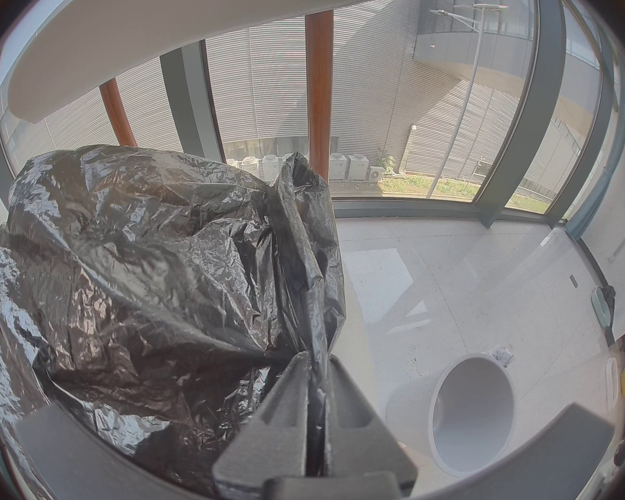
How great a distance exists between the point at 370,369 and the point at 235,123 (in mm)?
873

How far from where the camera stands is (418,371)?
1.474 feet

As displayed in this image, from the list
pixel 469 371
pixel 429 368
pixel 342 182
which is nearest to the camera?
pixel 469 371

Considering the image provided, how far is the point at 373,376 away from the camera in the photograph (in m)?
0.442

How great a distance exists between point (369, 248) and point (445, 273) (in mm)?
366

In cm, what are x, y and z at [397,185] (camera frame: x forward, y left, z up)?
(83.3, -40.6, 31.5)

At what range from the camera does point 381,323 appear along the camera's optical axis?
21.85 inches

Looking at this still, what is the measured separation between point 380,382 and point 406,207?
0.805 m

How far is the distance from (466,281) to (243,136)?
3.551 ft

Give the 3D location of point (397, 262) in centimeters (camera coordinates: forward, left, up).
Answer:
(73.9, -35.3, -5.1)

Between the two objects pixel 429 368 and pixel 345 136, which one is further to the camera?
pixel 345 136

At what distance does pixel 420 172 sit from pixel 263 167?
2.354 feet

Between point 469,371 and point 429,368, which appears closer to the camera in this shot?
point 469,371

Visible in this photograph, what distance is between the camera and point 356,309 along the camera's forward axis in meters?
0.586

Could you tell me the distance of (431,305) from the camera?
23.96 inches

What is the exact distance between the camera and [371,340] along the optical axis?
517 mm

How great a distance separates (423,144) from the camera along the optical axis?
0.686m

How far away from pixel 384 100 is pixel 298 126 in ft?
1.076

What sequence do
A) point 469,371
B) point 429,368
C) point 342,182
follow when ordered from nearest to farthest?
point 469,371 → point 429,368 → point 342,182

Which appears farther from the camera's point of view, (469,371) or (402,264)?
(402,264)

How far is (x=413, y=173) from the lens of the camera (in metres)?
0.794

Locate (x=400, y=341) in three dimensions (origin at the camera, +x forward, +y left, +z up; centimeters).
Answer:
(51.6, -27.6, -28.4)

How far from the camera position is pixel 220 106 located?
0.474m
